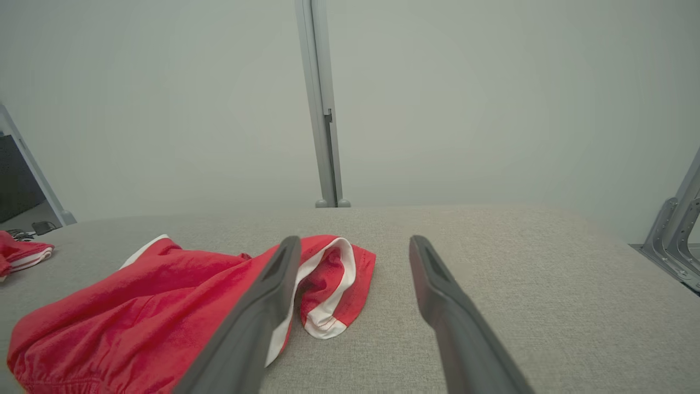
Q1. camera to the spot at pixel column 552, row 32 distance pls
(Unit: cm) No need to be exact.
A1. Approximately 57 cm.

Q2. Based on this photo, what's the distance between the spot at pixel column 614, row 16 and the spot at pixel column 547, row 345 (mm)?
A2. Approximately 753 mm.

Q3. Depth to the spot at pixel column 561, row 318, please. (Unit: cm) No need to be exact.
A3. Approximately 25 cm.

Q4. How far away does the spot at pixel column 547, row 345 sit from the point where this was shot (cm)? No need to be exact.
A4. Approximately 22 cm.

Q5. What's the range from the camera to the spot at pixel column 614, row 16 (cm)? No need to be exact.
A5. Approximately 54 cm.

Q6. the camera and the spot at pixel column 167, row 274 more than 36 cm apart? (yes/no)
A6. No.

